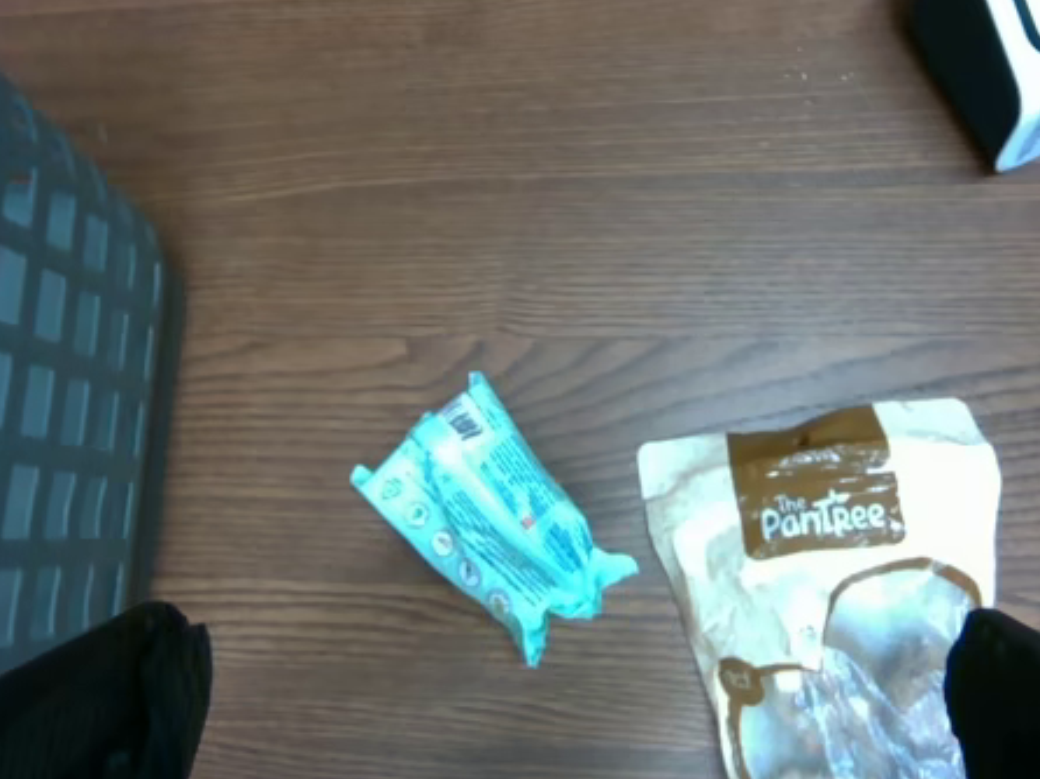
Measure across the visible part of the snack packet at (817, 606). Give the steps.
Physical span: about 13.2 cm
Edge pixels: (685, 616), (992, 595)
Span in the image = sqrt((992 - 685)^2 + (616 - 595)^2) = 308 px
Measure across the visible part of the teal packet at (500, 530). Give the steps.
Physical span: about 11.2 cm
Edge pixels: (415, 426), (573, 619)
Span in the image = sqrt((573 - 415)^2 + (619 - 426)^2) = 249 px
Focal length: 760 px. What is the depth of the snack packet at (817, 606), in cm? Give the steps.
Distance = focal length * physical span / span in the image = 760 * 13.2 / 308 = 32.6 cm
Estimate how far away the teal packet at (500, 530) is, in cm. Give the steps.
Distance = focal length * physical span / span in the image = 760 * 11.2 / 249 = 34.2 cm
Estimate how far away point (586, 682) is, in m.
0.350
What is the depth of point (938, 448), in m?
0.330
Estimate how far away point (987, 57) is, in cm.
34.4
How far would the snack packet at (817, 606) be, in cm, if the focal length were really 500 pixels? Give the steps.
Distance = focal length * physical span / span in the image = 500 * 13.2 / 308 = 21.4 cm
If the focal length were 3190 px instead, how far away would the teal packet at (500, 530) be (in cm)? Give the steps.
Distance = focal length * physical span / span in the image = 3190 * 11.2 / 249 = 143.5 cm
